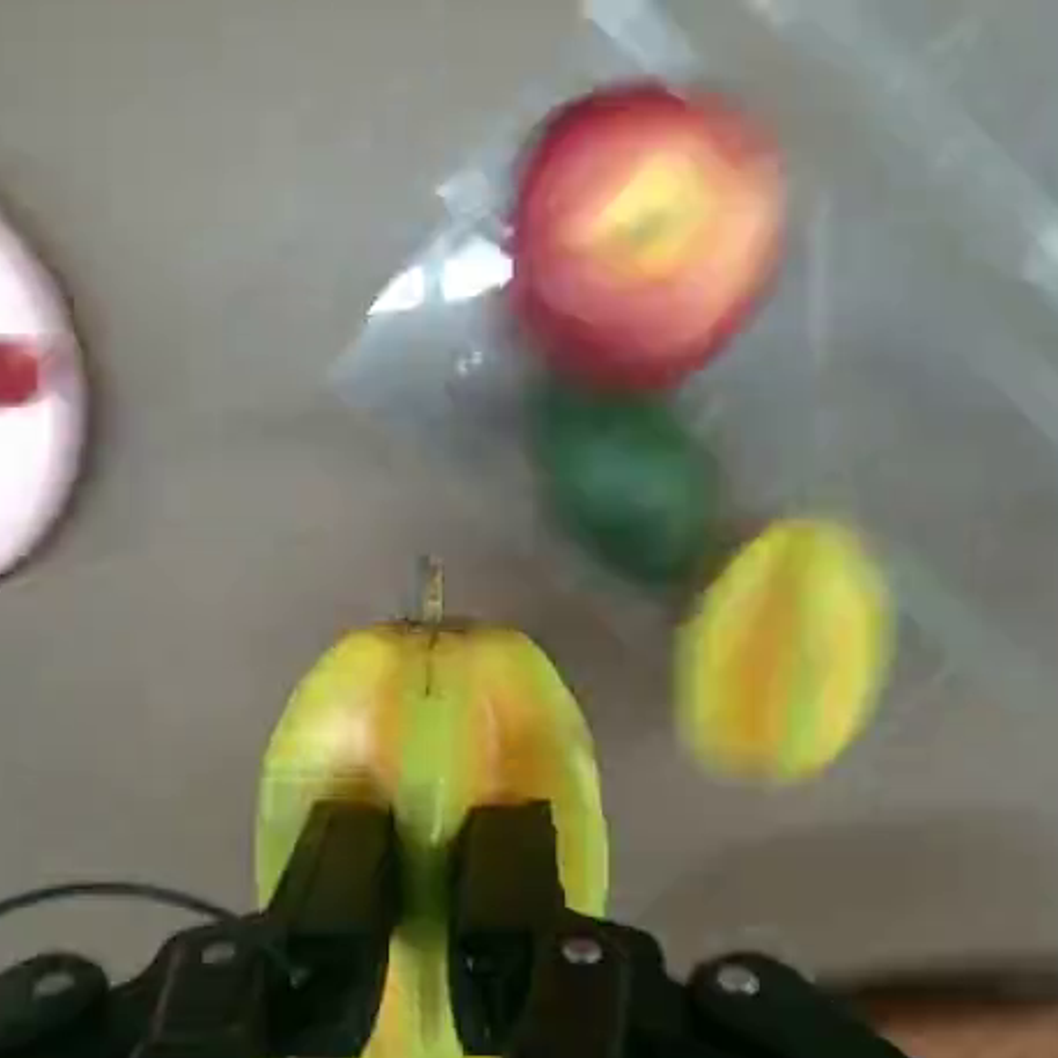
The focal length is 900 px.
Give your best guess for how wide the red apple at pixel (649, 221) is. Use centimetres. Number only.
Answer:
6.6
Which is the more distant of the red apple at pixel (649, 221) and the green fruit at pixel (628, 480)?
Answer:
green fruit
